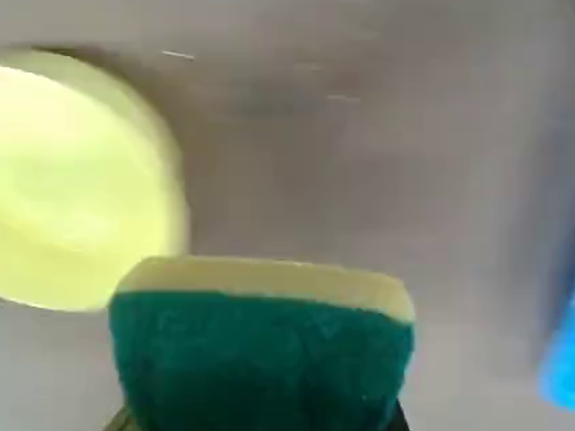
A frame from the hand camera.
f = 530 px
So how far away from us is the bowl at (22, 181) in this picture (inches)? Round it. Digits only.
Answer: 10
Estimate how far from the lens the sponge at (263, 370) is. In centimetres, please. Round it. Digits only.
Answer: 11
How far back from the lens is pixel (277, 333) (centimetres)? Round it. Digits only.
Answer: 11
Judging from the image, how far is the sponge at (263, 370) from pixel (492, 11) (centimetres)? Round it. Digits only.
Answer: 17
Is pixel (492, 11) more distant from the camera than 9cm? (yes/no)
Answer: yes
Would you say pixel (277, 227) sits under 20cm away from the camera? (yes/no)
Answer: no
